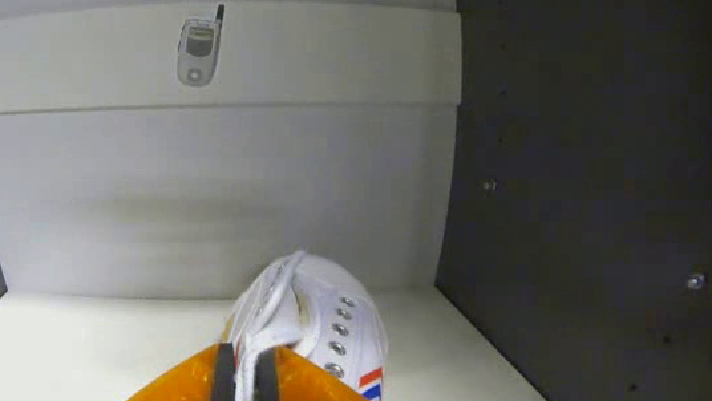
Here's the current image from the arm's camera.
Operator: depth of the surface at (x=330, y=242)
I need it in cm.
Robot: ~29.3cm
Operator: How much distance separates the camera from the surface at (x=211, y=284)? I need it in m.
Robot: ~0.280m
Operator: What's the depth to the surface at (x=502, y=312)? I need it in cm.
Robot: ~24.5cm
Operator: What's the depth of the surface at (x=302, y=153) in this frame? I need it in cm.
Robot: ~26.6cm
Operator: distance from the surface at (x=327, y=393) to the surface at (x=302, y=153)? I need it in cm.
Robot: ~18.3cm
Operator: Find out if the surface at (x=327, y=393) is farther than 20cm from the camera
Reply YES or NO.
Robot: NO
